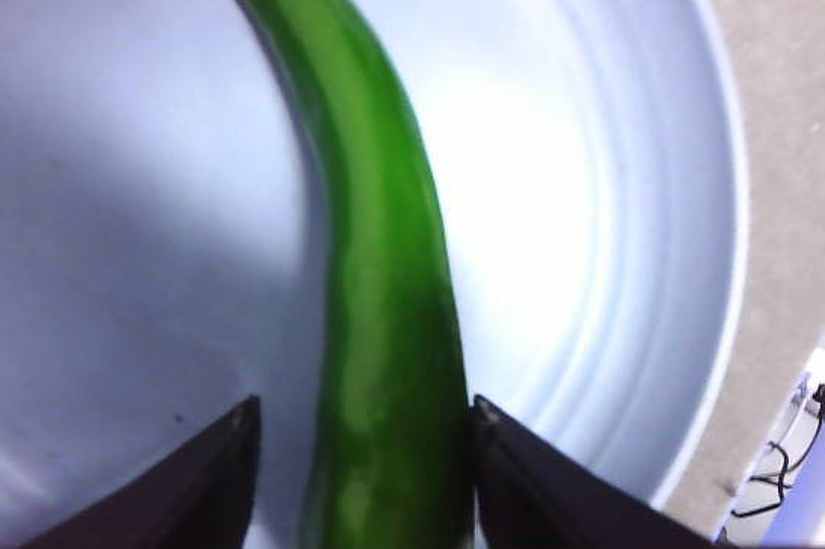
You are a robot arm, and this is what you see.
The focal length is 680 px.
The distance from the camera to the pepper is 5.0 in.
The vertical component of the pepper's offset from the gripper axis, in the wrist image, is 0.5 in down.
To bring the tool in line with the plate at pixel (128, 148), nudge it left.
Looking down the gripper's axis, the fingertips are behind the plate by 3.7 in.
In the wrist camera image, the vertical offset of the plate from the gripper's pointing line is 1.4 in up.
